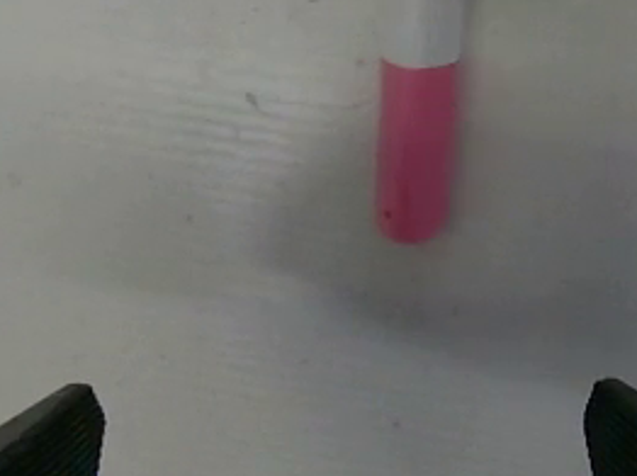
**How far does the camera sit from the spot at pixel (370, 450)? Roughly is fine.**
Around 19 cm.

**How far does the camera sit from the spot at pixel (319, 88)? Roughly is fine.**
Around 17 cm.

**How far does the camera sit from the spot at pixel (468, 95)? Roughly is fine.**
Around 16 cm.

**How far does the camera sit from the spot at pixel (584, 246)? Roughly is fine.**
Around 16 cm.

**How far does the camera sit from the spot at pixel (275, 307)? Roughly is fine.**
Around 18 cm.

